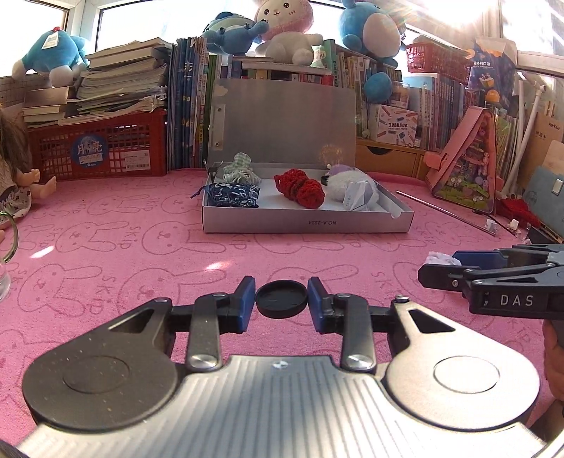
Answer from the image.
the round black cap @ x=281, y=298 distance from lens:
15 centimetres.
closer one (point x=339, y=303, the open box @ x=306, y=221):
Point x=339, y=303.
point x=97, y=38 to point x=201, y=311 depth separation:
43 centimetres.
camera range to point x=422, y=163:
62 centimetres.
